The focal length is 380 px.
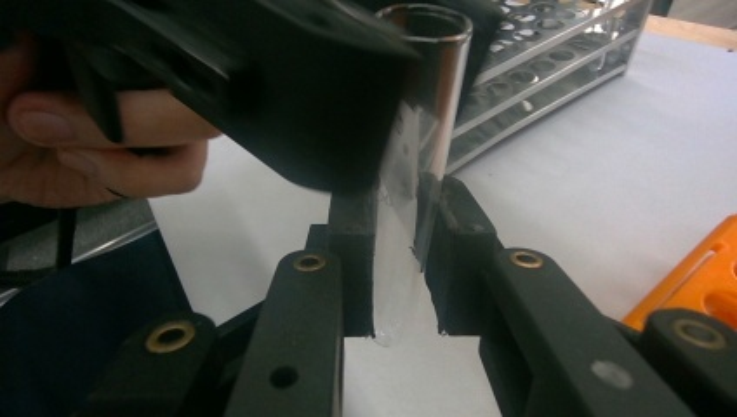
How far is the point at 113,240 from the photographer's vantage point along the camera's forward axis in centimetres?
115.3

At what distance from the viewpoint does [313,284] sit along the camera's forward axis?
67 millimetres

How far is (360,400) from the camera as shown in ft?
0.572

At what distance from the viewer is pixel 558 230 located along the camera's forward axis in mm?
229

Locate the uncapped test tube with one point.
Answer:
(416, 174)

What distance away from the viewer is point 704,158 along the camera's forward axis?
0.836 feet

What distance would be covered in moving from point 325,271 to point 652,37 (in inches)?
18.23

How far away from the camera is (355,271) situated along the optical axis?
80 millimetres

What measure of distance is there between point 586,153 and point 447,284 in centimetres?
24.5

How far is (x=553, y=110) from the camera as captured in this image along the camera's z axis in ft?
1.028

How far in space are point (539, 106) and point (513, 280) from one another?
0.263m

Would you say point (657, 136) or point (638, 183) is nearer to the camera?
point (638, 183)

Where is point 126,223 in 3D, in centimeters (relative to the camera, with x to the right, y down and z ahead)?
(-77.3, 4.8, 120.1)

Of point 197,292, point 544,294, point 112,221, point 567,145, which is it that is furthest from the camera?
point 112,221

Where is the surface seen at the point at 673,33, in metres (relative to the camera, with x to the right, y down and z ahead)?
(0.346, -0.197, 0.424)

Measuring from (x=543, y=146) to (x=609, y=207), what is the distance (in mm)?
69

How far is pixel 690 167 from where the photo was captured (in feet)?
0.822

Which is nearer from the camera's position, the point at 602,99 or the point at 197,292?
the point at 197,292
